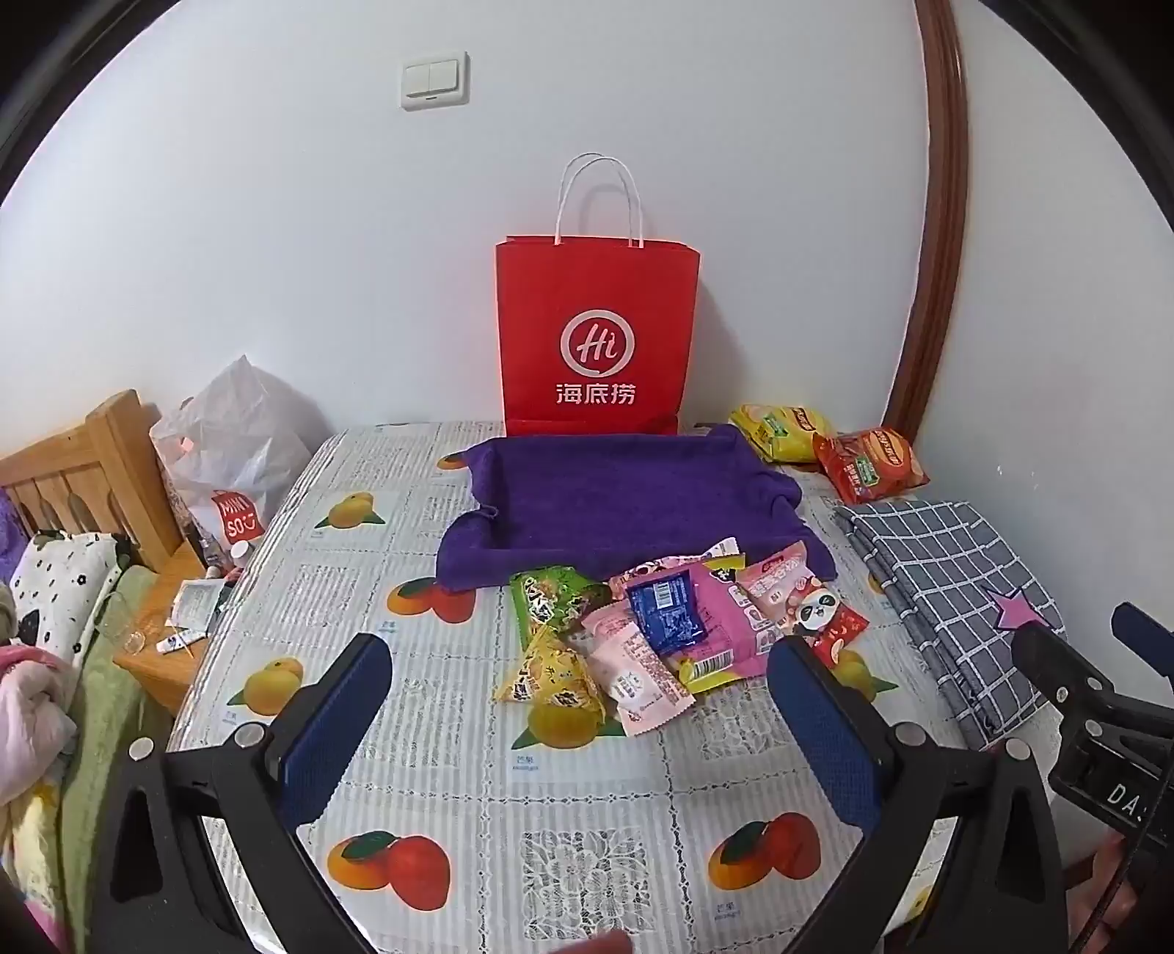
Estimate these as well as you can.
Q1. With only the camera's flash lighting them and equally reflective surfaces, which should I tell someone will look dimmer, the yellow rice-cracker packet at (780,435) or the green packet at (552,597)?
A1. the yellow rice-cracker packet

Q2. When the green packet at (552,597) and the yellow rice-cracker packet at (780,435) are slid together sideways, which edge of the yellow rice-cracker packet at (780,435) makes contact, right or left?
A2. left

Q3. Does the yellow rice-cracker packet at (780,435) fall inside the left half of the frame?
A3. no

Q4. If a flash went off at the camera, which object would its light reach first, the blue packet at (662,604) or the yellow rice-cracker packet at (780,435)?
A4. the blue packet

